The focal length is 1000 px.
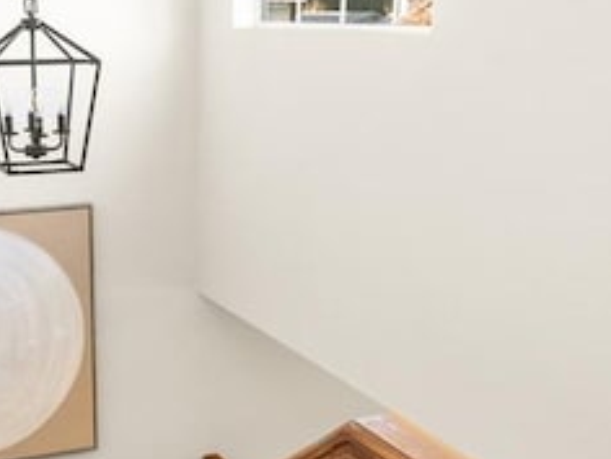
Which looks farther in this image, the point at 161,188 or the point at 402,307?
the point at 161,188

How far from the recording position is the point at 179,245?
4051 mm

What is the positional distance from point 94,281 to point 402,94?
5.35ft

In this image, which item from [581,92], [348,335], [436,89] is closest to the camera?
[581,92]

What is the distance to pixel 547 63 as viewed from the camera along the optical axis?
2352mm

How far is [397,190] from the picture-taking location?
2889 millimetres

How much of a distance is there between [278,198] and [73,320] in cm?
100

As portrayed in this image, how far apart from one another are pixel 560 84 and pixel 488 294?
55cm

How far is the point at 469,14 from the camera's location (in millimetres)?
2564

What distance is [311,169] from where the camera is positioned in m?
3.30

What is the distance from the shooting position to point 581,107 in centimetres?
227

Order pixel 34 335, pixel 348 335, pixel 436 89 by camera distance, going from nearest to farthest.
pixel 436 89
pixel 348 335
pixel 34 335

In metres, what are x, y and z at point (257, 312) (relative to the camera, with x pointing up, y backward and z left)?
(-0.31, -3.74, 0.18)

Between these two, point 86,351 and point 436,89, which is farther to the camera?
point 86,351

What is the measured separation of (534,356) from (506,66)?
0.68 meters

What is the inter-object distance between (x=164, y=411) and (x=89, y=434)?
36 cm

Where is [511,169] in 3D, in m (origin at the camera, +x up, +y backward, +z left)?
(0.14, -2.47, -0.47)

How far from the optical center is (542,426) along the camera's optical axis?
2.43m

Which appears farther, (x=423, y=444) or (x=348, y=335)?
(x=348, y=335)

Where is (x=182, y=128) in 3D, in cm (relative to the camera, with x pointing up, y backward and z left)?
(40, -395, 49)

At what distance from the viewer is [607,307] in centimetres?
225

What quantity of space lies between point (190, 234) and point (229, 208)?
1.05 feet

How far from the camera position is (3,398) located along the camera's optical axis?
380 cm
